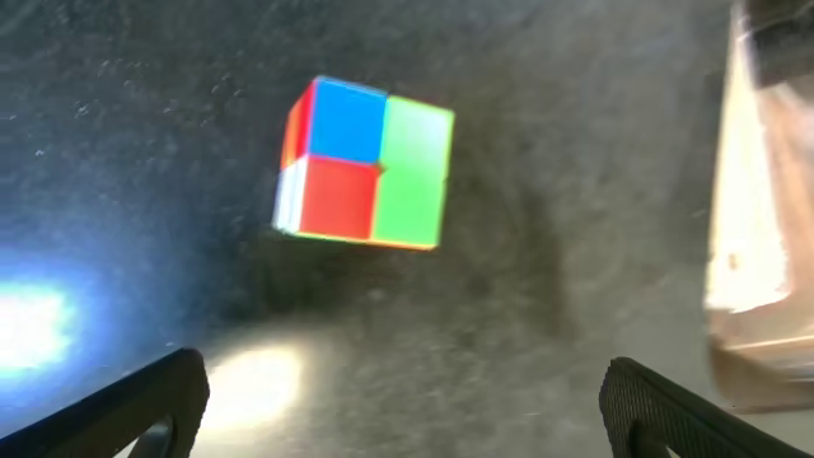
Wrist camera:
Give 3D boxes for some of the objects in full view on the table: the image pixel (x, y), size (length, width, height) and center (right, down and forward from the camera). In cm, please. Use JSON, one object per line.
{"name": "colorful puzzle cube", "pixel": [360, 164], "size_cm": [5.2, 4.9, 5.0], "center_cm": [-2.0, -2.0, 15.8]}

